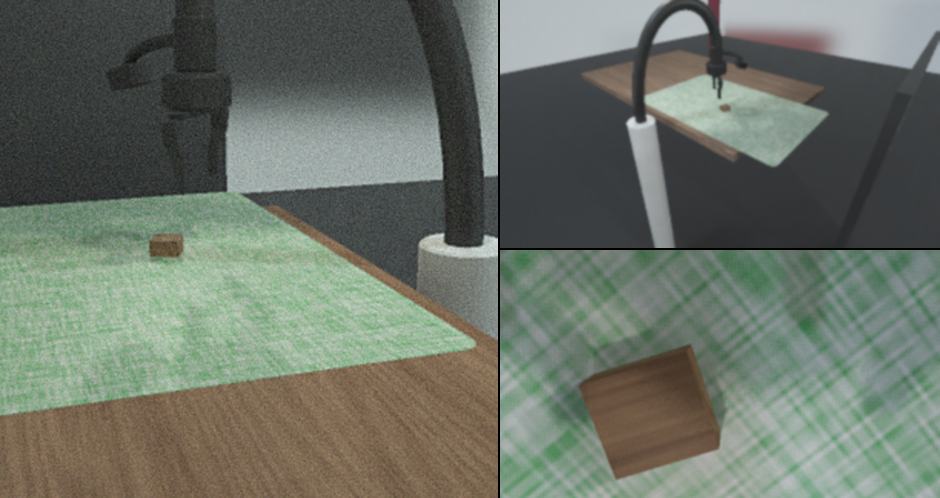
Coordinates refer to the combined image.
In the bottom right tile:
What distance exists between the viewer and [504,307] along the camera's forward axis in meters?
0.174

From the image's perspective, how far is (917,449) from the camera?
17.8 centimetres

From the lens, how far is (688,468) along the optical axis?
0.182 metres

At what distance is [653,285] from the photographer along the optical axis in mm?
171

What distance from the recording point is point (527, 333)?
0.574ft

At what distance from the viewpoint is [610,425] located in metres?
0.162

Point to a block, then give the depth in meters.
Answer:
(652, 412), 0.161 meters

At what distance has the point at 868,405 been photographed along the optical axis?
176 millimetres
